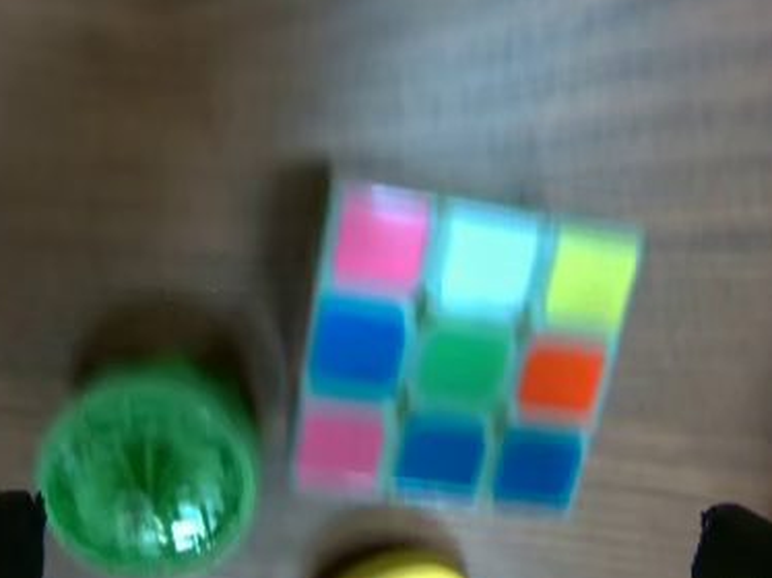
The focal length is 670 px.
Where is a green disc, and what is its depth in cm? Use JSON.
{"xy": [149, 465], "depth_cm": 15.4}
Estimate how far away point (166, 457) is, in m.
0.154
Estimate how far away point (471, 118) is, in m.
0.163
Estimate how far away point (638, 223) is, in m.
0.174
